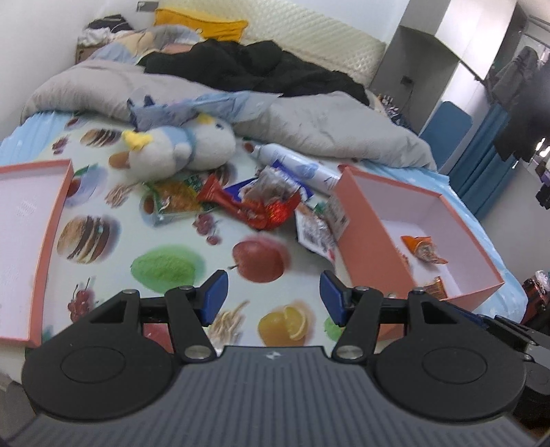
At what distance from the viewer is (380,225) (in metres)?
0.372

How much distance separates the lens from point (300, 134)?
677 millimetres

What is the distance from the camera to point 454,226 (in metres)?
0.533

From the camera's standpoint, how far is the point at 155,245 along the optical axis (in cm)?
35.3

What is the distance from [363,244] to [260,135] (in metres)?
0.415

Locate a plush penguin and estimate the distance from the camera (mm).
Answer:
(179, 148), 409 mm

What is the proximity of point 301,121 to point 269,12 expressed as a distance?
1382 millimetres

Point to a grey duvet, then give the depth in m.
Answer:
[309,120], 0.748 m

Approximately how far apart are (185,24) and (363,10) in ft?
4.514

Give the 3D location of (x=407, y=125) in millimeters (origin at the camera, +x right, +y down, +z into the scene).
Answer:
(1145, -777, 1909)

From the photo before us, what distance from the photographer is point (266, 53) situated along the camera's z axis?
0.815 m

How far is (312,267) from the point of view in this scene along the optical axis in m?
0.426

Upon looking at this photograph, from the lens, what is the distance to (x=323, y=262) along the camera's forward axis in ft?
1.449

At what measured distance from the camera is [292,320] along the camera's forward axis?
1.107ft

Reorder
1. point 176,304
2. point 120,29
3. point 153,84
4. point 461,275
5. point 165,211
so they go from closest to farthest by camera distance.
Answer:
point 176,304 < point 165,211 < point 461,275 < point 153,84 < point 120,29

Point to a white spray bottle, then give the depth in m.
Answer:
(299, 165), 0.570 m

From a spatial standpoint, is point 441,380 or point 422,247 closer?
point 441,380

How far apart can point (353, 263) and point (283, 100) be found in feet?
1.906

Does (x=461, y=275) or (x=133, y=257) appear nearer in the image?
(x=133, y=257)

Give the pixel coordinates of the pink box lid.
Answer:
[52, 220]

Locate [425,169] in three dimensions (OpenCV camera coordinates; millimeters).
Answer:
(664, -205, 982)
